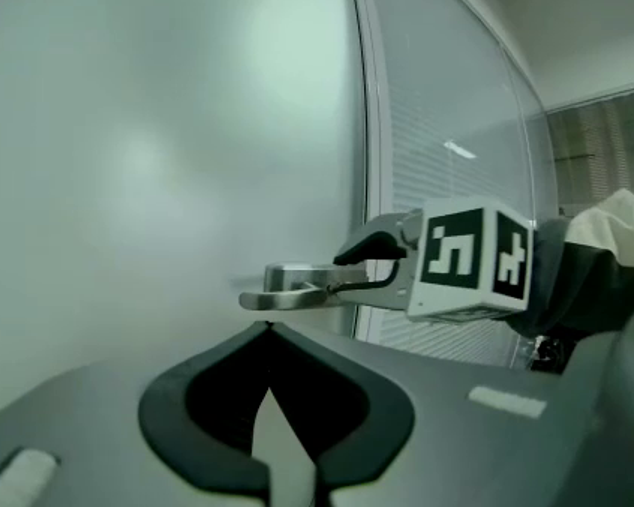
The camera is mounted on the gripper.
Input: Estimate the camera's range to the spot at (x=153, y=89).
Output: 215 millimeters
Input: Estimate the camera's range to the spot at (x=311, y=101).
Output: 349 millimeters
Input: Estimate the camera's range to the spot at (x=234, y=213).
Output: 310 millimeters
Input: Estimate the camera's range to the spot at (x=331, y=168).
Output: 386 millimeters
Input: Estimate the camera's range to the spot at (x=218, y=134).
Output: 278 millimeters
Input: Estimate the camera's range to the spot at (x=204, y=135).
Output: 269 millimeters
